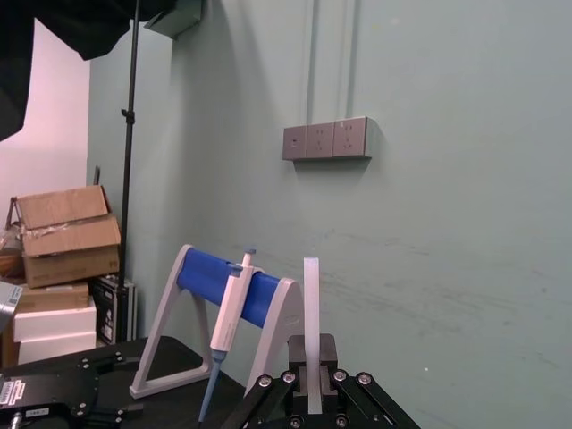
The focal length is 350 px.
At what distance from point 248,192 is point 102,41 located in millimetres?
658

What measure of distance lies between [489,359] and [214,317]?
0.88 m

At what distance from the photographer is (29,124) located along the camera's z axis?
212.3 cm

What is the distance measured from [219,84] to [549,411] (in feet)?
3.96

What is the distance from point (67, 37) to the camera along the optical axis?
3.426 feet

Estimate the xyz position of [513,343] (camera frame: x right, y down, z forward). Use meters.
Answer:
(0.378, 0.209, 0.589)

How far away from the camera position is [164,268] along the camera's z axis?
149.8cm

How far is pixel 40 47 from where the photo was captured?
6.912 feet

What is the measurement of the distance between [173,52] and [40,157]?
4.386ft

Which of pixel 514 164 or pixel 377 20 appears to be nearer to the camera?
pixel 514 164

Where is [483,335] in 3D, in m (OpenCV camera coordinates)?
(0.345, 0.206, 0.622)

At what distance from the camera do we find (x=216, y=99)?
1.23 metres

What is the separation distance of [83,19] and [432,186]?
3.589 feet

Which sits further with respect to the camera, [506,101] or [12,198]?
[12,198]

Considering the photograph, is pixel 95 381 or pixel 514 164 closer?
pixel 95 381

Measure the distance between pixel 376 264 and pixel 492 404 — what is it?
0.32 m

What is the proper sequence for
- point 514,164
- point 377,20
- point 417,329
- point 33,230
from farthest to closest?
point 33,230 > point 377,20 > point 417,329 > point 514,164

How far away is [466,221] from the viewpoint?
2.117 ft

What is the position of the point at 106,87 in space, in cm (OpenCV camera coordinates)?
(-108.2, -78.9, 206.7)

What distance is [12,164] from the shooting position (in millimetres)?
2101

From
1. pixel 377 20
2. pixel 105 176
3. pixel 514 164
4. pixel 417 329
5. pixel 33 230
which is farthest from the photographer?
pixel 105 176

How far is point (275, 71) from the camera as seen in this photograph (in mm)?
1011

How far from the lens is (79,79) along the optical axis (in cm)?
225.4
